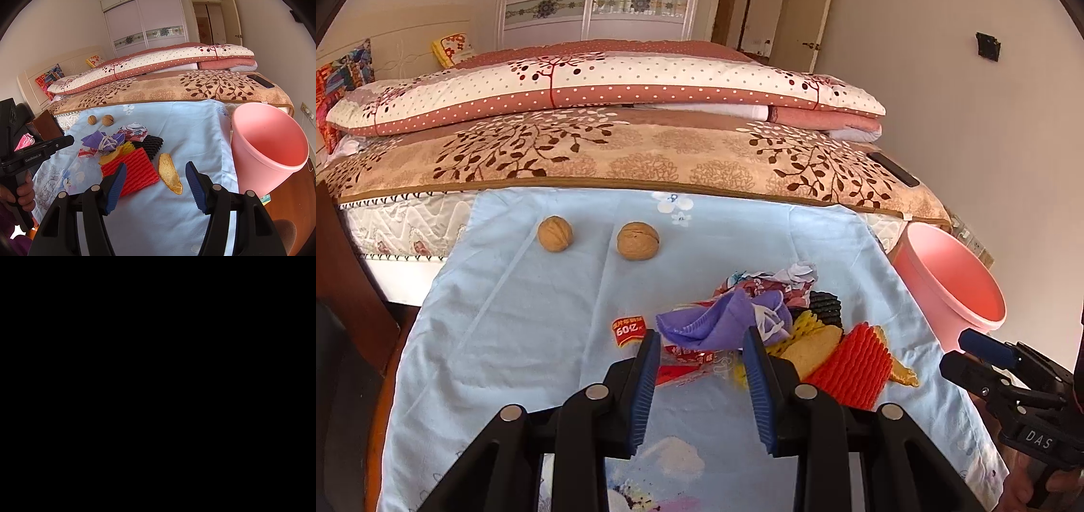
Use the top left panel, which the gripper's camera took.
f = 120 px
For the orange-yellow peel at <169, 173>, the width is 1.1 inches.
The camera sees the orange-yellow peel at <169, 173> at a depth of 7.3 inches.
